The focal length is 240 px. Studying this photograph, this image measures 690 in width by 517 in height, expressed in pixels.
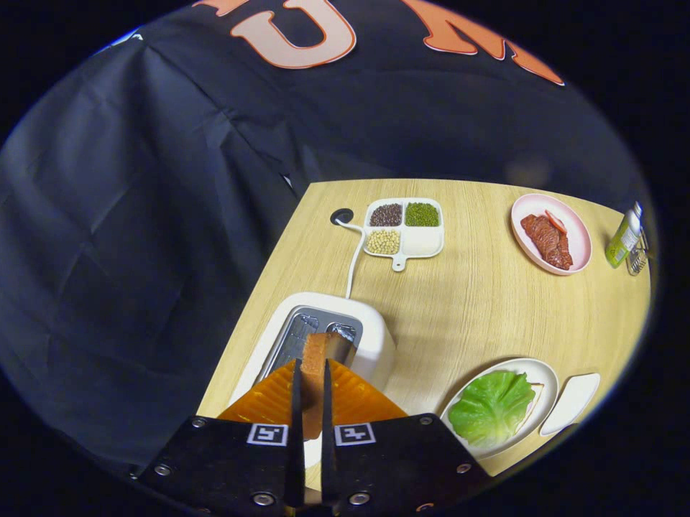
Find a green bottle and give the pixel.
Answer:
[622,240]

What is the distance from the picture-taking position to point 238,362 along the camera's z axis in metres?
0.389

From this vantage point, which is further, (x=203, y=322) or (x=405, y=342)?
(x=203, y=322)

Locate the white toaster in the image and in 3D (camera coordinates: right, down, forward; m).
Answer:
(375, 341), at (0.028, 0.080, 0.189)

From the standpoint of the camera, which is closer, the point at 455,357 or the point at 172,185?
the point at 455,357

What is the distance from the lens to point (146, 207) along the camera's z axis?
0.538 metres

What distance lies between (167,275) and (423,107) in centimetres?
97.6

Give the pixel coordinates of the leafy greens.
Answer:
[491, 406]

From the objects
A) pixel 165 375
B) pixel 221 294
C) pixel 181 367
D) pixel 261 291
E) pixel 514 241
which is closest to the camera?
pixel 514 241

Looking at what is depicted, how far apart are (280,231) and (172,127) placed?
2.209ft

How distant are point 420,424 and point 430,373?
0.904 ft

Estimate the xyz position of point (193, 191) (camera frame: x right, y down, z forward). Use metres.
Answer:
(-0.529, -0.286, 0.686)

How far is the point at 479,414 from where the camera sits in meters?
0.207

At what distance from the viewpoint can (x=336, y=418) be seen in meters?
0.075

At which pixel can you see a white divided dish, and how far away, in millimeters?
(422,243), 420 millimeters

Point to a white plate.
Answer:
[545,384]

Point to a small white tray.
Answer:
(571,402)

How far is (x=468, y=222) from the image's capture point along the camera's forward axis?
1.412ft

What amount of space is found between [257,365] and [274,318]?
0.063 metres

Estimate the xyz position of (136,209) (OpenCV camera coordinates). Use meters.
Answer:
(-0.636, -0.190, 0.506)

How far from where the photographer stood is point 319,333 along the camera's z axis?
0.154m

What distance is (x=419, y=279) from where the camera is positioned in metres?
0.395

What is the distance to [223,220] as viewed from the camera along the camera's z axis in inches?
31.57
